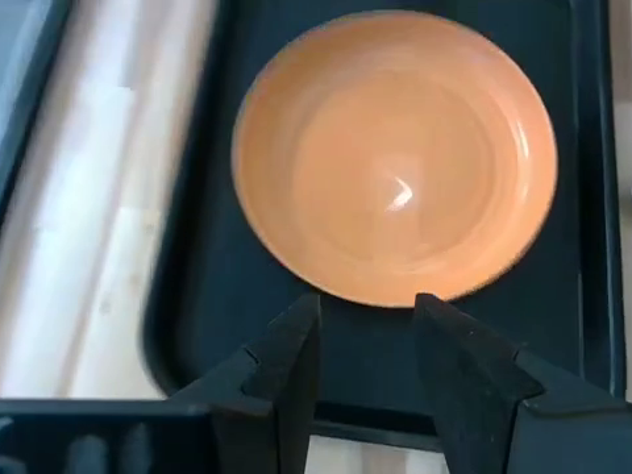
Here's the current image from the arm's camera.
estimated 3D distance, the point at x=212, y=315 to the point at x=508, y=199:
0.26 m
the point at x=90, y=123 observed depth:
0.41 m
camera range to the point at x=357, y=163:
0.37 m
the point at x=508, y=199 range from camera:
0.34 m
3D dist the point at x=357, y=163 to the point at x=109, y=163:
0.22 m
